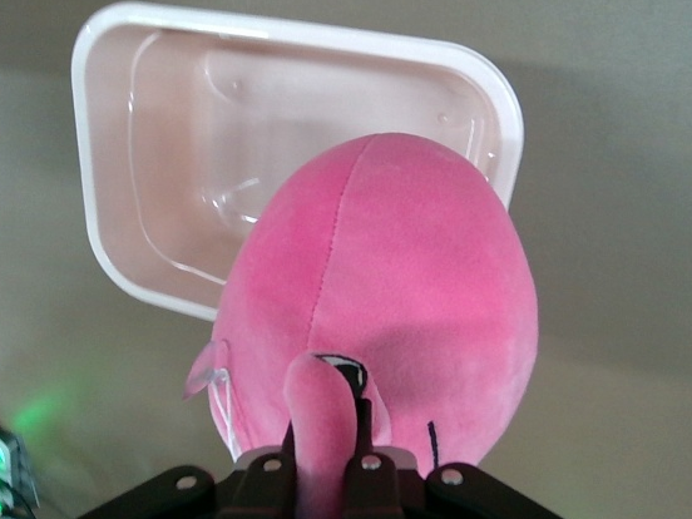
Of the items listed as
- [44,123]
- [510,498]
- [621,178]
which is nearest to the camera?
[510,498]

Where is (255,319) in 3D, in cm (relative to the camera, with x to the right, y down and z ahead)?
(-3.3, 2.1, 17.6)

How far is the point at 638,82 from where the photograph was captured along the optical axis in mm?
376

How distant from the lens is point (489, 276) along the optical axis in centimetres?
18.2

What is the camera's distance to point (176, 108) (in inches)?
18.24

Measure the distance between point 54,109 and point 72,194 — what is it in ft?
0.325

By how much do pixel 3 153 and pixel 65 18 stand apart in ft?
0.652

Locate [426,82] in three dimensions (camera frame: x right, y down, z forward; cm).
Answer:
(7.1, -15.6, 42.0)

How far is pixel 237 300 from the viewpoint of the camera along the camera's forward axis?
7.46 inches

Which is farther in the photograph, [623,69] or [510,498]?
[623,69]

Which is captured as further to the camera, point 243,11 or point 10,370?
point 10,370

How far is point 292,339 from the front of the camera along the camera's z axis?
0.524 ft

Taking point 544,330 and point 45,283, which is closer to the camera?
point 544,330

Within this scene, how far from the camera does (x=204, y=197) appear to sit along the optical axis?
52.7cm

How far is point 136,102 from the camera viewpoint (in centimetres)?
41.3

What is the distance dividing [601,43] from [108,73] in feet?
1.275

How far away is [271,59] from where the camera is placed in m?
0.452

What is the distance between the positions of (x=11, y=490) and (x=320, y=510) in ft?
3.268

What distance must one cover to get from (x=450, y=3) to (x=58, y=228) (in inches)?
20.80

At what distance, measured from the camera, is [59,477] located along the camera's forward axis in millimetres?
830

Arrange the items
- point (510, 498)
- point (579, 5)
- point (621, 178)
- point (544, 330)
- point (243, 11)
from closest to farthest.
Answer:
point (510, 498)
point (579, 5)
point (621, 178)
point (243, 11)
point (544, 330)

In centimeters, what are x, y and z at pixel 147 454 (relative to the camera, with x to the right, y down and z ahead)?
(-29.6, 29.1, 73.8)

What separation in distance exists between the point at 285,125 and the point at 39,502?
32.99 inches
